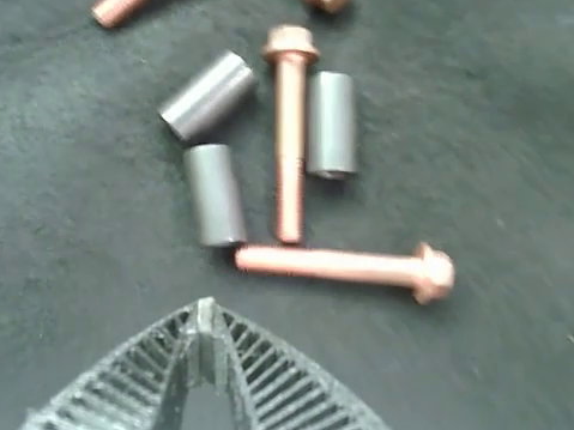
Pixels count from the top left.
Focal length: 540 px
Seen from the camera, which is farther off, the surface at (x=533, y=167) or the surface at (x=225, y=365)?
The surface at (x=533, y=167).
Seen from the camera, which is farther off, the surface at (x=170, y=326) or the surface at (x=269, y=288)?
The surface at (x=269, y=288).
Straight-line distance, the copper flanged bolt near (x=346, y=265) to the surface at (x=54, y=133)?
About 115 mm.
